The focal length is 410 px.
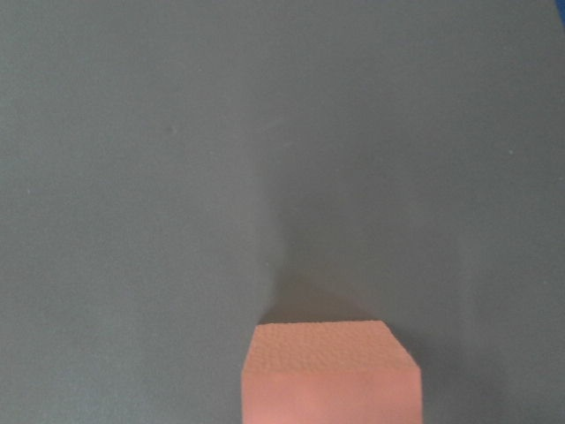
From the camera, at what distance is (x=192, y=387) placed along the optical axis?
0.20 m

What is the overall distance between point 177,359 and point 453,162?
16.2 centimetres

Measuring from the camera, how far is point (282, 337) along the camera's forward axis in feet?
0.57

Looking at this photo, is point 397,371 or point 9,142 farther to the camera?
point 9,142

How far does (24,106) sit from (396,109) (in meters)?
0.18

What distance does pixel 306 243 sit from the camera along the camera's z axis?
0.20 m

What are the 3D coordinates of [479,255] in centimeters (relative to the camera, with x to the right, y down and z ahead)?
(9.3, 2.0, 19.4)

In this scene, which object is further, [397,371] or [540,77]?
[540,77]

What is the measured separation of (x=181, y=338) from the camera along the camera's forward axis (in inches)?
7.81

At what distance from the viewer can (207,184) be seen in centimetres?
19.6

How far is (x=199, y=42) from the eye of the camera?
194mm

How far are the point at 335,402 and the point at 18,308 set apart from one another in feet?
0.53

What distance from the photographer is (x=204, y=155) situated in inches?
7.70

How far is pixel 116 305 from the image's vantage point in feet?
0.65

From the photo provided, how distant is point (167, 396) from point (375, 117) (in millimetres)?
167

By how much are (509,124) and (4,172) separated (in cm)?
24.2

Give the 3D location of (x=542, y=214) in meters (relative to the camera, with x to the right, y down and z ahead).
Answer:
(0.122, 0.000, 0.192)

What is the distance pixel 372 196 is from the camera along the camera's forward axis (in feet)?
0.64

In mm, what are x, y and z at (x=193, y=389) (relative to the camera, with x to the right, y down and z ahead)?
(-43, 85, 199)

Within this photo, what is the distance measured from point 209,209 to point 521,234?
148 millimetres

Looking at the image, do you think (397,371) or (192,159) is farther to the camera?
(192,159)
